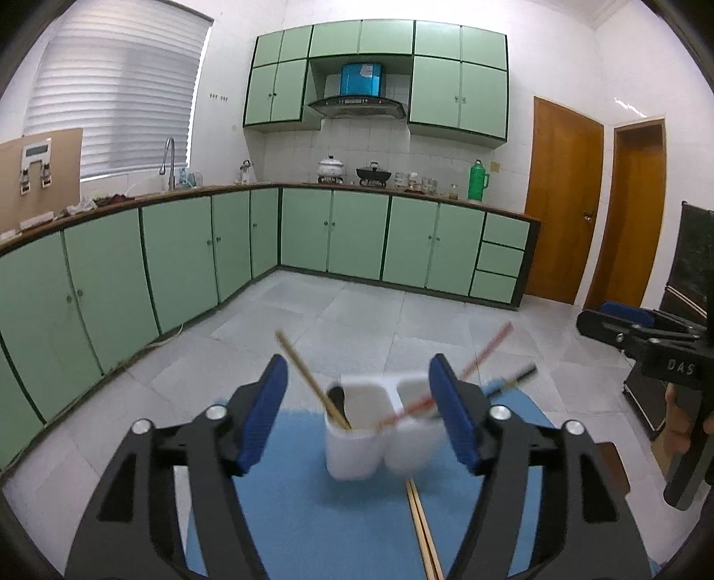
**The spot at <248, 106> from the spot at <378, 290>, distance?
A. 2.17 m
B. 3.78 m**
A.

**what depth is the spot at <254, 254> at
A. 2.01 m
B. 4.09 m**
A.

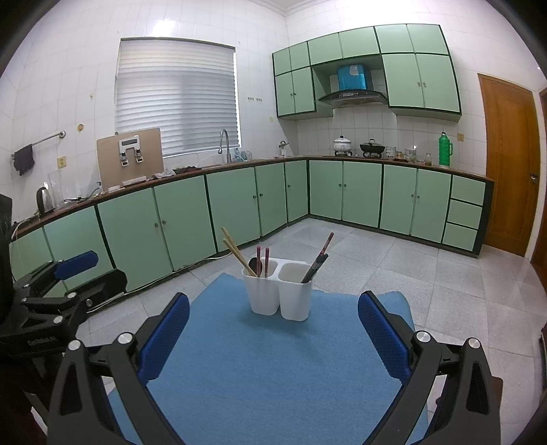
**The spot at <197, 179> from the spot at <415, 348>, distance?
A. 0.49 m
B. 3.04 m
C. 0.90 m
D. 1.65 m**
D.

**what depth is the spot at <343, 323> at
A. 0.43 m
B. 0.68 m
C. 1.08 m**
A.

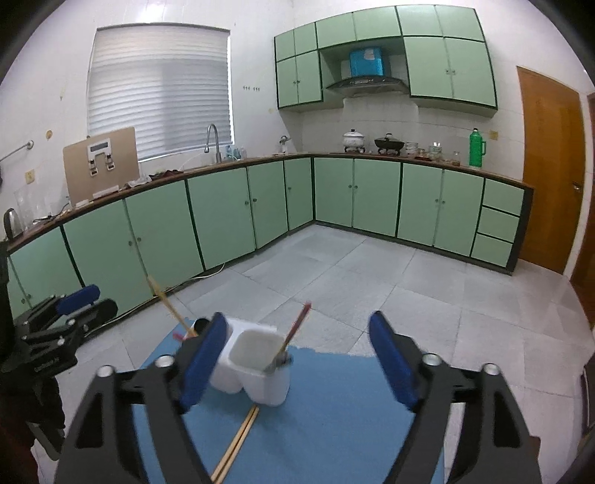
**The spot at <401, 300> from the spot at <230, 150>, distance?
A. 1.99 m
B. 9.02 m
C. 19.19 m
D. 4.24 m**
A.

**what depth is the spot at <230, 150> at
A. 0.25 m
B. 2.03 m
C. 1.02 m
D. 0.51 m**
B.

